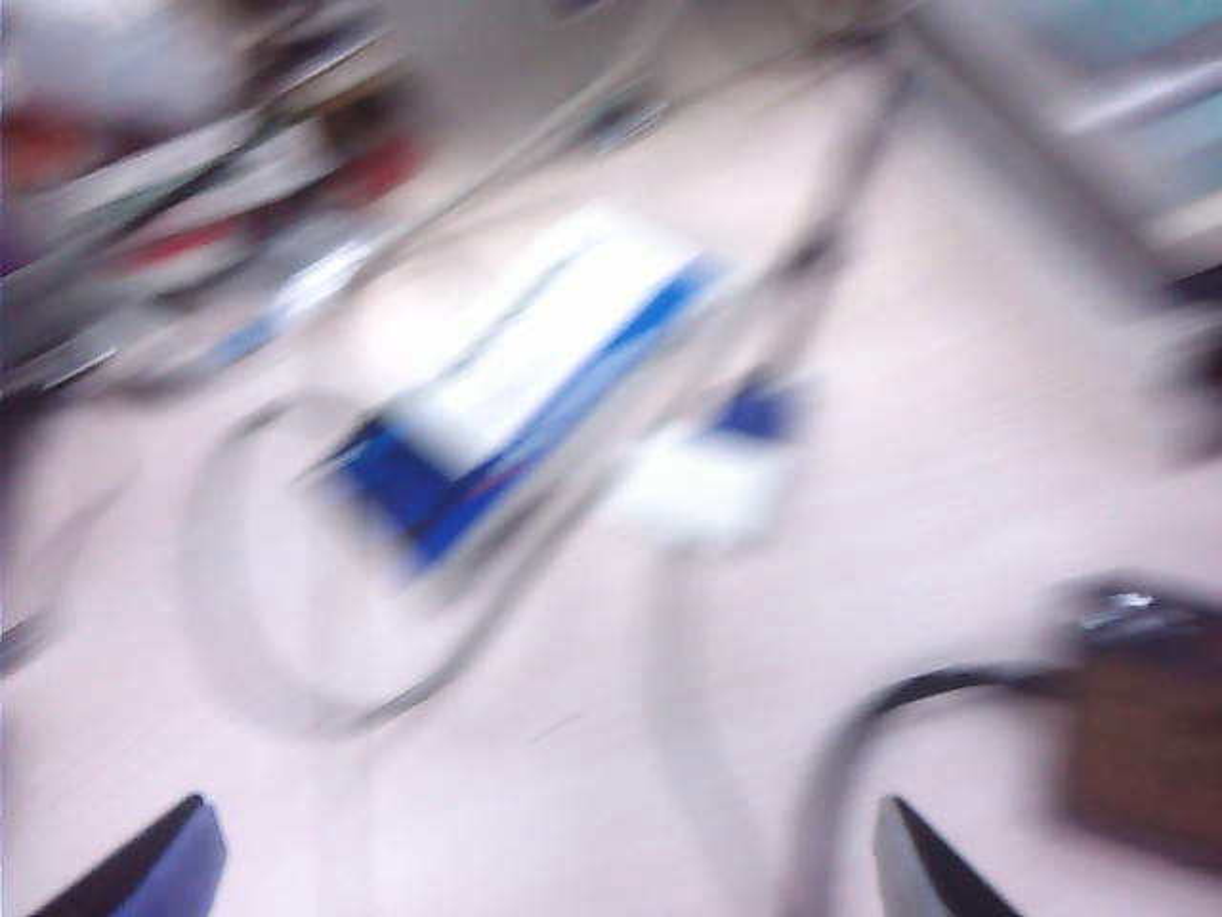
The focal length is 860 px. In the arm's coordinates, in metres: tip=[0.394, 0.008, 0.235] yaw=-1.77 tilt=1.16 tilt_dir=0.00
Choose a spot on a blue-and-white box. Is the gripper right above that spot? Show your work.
Blue-and-white box: pixel (518, 383)
Where the gripper would land: below the image
Gap right in the image ≈ -0.119 m
Gap up in the image ≈ 0.225 m
Image right, in the arm's axes = (cos(yaw), sin(yaw)) = (cos(-1.77), sin(-1.77)) = (-0.198, -0.980)
Image up, in the arm's axes = (-sin(yaw), cos(yaw)) = (0.980, -0.198)
Move = gap right * image right + gap up * image up = -0.119 * (-0.198, -0.980) + 0.225 * (0.980, -0.198) = (0.244, 0.072) m
New position = tip + move = (0.394, 0.008) + (0.244, 0.072) = (0.638, 0.080) m
Length of the move = sqrt(0.244^2 + 0.072^2) = 0.254 m
Lined up (within 0.02 m)? 0.254 >= 0.02, so no
